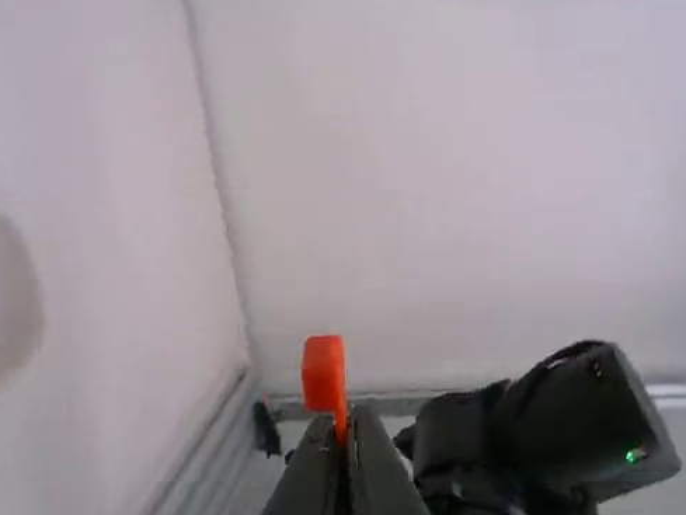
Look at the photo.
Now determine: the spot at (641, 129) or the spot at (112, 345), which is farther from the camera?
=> spot at (641, 129)
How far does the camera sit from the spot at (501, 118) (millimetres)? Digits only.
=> 868
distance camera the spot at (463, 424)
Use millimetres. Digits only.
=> 290
